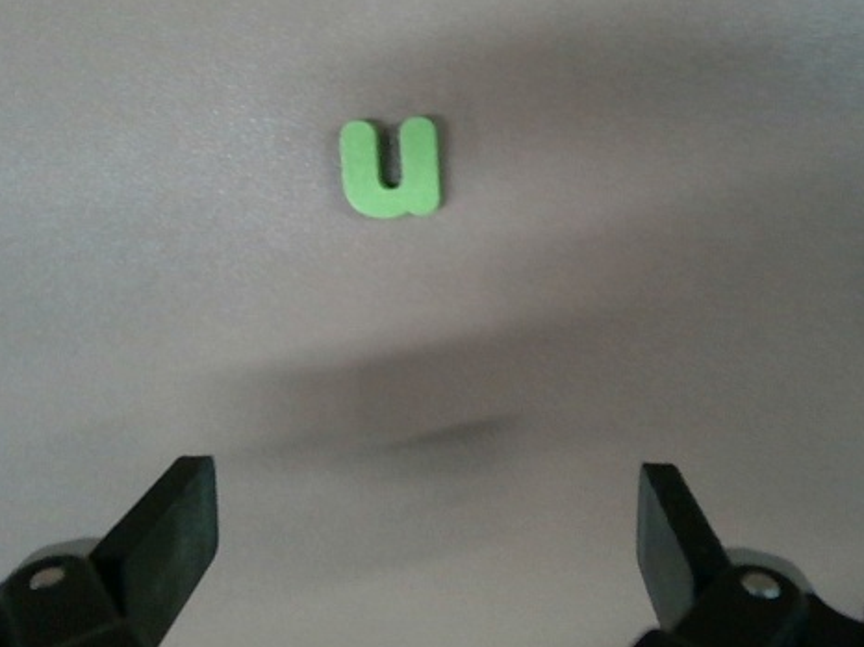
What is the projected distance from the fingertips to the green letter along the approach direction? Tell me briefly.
Estimated 2.1 cm.
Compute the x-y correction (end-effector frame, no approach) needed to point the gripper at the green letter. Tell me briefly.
You'd go 0.4 cm left and 6.8 cm up.
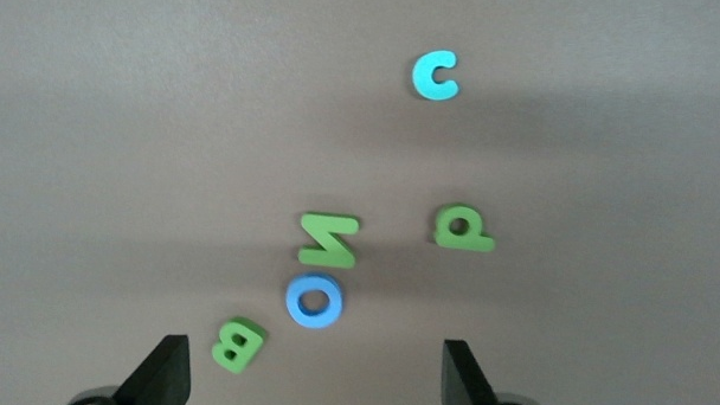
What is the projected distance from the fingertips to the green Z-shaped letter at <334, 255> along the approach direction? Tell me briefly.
Estimated 9.8 cm.
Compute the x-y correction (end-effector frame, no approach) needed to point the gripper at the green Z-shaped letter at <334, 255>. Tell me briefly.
You'd go 0.4 cm right and 1.7 cm up.
